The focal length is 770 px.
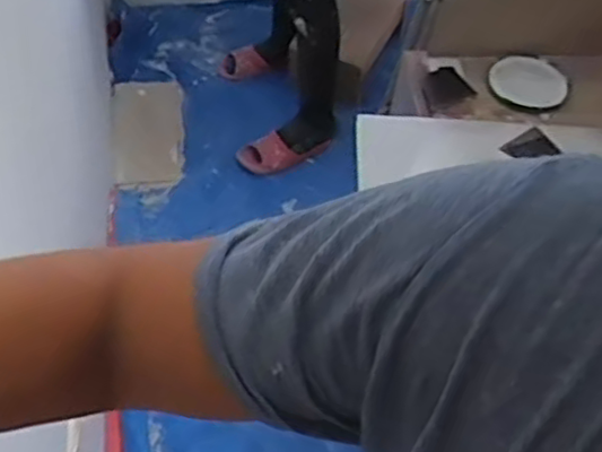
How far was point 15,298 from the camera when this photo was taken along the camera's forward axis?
0.361m

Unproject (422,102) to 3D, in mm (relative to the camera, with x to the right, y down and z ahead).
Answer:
(254, -258, 1601)

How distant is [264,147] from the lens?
2.077 m

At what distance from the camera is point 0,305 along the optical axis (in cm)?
35.8

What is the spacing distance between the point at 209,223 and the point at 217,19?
32.82 inches

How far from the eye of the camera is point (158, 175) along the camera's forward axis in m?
2.043

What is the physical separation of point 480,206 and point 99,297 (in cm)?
19.9

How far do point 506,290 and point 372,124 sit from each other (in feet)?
4.222

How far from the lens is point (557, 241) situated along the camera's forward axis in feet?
0.851

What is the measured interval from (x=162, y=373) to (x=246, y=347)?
0.070 meters

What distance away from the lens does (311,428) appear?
35.6 centimetres

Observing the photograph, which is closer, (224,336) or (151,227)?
(224,336)

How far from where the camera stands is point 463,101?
1623 mm

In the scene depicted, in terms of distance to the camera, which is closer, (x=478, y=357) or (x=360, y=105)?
(x=478, y=357)

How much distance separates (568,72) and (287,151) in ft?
2.395

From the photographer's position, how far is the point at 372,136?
153.4 cm

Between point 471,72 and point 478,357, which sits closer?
point 478,357

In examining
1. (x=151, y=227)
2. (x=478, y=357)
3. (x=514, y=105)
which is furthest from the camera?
(x=151, y=227)

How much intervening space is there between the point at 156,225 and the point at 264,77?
2.320 ft

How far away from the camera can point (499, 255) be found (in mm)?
263

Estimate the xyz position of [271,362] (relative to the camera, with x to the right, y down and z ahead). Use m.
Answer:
(-0.013, 0.060, 0.336)

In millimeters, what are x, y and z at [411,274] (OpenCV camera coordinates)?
(40, 17, 278)

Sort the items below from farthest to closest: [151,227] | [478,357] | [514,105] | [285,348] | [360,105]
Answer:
[360,105] → [151,227] → [514,105] → [285,348] → [478,357]
